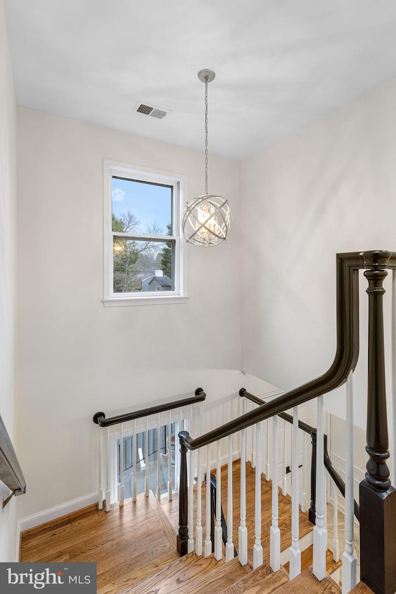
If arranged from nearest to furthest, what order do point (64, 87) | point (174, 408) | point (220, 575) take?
point (220, 575), point (64, 87), point (174, 408)

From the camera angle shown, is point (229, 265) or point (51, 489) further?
point (229, 265)

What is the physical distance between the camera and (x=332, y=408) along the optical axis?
2.54 metres

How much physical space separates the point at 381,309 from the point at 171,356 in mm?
2512

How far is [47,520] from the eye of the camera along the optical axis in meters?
2.57

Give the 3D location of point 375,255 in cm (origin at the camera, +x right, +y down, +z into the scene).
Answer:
(51, -12, 86)

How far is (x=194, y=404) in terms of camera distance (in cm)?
336

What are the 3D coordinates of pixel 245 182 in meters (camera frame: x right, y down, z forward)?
(0.57, -1.35, 3.50)

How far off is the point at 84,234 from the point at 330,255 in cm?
219

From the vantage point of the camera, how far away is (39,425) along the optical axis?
252cm

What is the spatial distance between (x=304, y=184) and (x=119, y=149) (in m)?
1.77

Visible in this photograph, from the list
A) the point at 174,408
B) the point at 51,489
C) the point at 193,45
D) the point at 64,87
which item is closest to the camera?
the point at 193,45

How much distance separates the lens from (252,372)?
3547 millimetres

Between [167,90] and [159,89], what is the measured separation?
0.06m

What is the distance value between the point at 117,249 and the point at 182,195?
92 cm

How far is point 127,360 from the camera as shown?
2.94 meters

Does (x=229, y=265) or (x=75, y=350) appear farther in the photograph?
(x=229, y=265)

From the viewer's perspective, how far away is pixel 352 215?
2.38m

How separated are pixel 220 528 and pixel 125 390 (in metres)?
1.56

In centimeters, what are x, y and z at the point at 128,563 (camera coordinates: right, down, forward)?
(-51, 194, 216)

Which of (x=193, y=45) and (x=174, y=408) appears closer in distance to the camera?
(x=193, y=45)

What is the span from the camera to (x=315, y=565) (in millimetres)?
1039

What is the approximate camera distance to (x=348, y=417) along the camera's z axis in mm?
952
